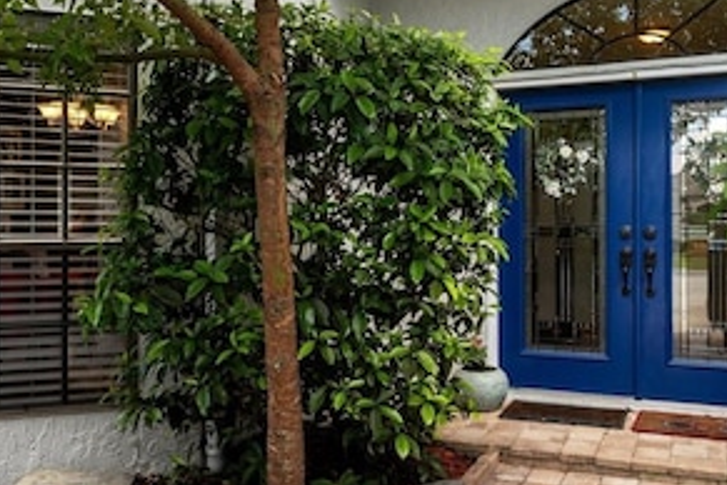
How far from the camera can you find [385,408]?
3059 mm

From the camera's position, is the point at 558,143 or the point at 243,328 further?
the point at 558,143

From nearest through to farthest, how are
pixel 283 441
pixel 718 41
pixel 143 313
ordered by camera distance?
pixel 283 441, pixel 143 313, pixel 718 41

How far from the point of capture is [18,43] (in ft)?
9.59

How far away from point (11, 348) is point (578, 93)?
3819 mm

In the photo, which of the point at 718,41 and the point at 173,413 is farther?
the point at 718,41

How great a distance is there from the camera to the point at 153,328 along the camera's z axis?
3280 mm

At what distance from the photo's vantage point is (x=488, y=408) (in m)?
4.77

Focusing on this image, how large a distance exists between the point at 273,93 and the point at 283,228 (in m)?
0.48

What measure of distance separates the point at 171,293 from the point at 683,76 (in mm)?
3481

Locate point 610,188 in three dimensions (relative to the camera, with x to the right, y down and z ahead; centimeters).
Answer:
(168, -36, 494)

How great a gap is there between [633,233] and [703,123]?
835 mm

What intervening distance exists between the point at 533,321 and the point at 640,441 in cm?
118

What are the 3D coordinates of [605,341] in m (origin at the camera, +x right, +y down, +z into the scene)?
(1.66, 0.67, 4.98)

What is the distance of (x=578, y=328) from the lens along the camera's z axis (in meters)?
5.07

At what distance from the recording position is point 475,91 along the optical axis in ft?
11.3

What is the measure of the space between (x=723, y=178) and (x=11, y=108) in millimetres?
4154

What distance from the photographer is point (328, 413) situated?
3460 mm

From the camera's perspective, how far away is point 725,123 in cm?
469

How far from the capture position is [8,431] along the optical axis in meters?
3.65

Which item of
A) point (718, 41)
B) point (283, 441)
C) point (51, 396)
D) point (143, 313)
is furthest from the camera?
point (718, 41)

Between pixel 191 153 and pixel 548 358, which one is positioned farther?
pixel 548 358

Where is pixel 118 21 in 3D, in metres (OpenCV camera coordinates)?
(-0.98, -0.89, 2.99)
